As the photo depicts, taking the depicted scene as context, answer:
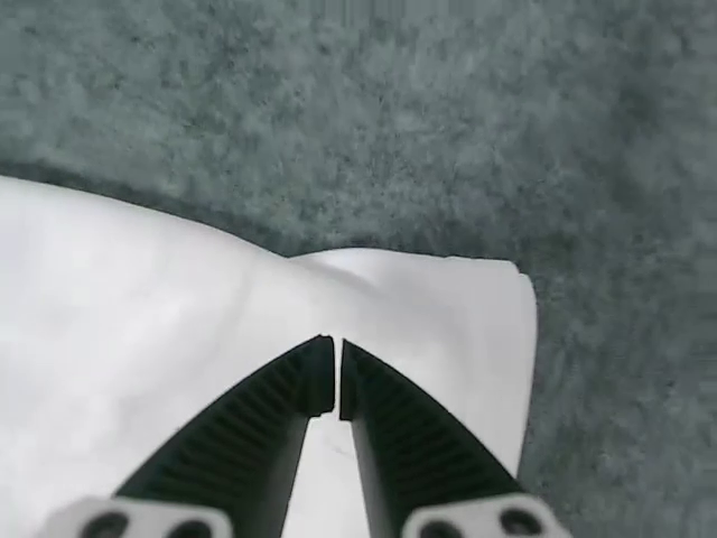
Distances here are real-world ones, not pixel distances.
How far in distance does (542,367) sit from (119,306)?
142 mm

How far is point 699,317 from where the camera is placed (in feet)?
0.59

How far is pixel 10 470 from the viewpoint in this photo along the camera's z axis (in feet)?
0.53

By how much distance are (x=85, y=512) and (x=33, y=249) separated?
4.50 inches

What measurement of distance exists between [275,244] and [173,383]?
0.06 m

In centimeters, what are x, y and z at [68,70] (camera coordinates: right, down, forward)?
(-9.0, -6.0, 15.2)

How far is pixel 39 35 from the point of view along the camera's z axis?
150mm

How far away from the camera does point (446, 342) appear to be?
0.544ft

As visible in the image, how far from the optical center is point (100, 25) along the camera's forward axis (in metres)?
0.15

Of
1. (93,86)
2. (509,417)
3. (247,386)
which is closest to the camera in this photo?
(247,386)

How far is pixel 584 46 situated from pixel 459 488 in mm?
146

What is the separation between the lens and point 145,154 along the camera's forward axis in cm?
15.7

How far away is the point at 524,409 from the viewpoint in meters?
0.17

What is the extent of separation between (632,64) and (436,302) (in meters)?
0.10

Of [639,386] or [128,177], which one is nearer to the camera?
[128,177]

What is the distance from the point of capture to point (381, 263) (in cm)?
16.3

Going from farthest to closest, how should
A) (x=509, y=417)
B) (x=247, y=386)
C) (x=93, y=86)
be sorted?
1. (x=509, y=417)
2. (x=93, y=86)
3. (x=247, y=386)

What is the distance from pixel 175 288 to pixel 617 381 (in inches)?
6.07

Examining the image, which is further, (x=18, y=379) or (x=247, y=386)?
(x=18, y=379)

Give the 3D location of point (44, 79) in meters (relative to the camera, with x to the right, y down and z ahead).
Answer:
(-0.097, -0.057, 0.151)

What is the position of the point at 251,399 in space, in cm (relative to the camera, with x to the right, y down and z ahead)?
(-2.5, 2.7, 10.6)

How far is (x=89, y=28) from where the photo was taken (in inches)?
5.94
